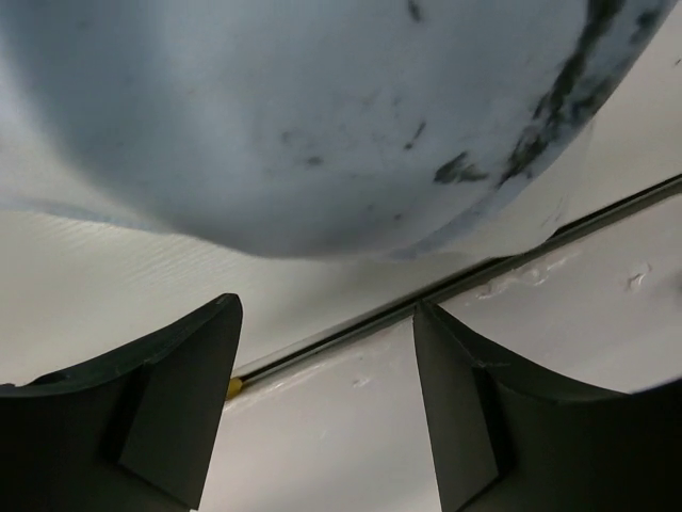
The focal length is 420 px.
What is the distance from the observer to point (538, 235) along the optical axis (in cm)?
24.1

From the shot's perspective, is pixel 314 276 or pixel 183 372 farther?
pixel 314 276

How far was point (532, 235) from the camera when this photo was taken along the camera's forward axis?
240 mm

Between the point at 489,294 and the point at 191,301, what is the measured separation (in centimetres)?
17.2

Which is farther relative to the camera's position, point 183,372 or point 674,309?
point 674,309

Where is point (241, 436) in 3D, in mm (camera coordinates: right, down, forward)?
(-62, 110, 258)

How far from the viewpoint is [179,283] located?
9.13 inches

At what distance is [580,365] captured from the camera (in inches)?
10.33

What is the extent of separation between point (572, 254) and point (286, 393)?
189 millimetres

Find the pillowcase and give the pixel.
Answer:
[299,117]

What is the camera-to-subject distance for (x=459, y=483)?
94mm

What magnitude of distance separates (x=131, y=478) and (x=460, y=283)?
20.2 cm

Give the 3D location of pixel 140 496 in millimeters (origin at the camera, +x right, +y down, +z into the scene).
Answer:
(-40, 47, 82)

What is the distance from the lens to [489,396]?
0.243ft

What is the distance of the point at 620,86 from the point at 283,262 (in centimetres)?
20.6

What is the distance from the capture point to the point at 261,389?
252 mm

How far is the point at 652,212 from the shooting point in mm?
240
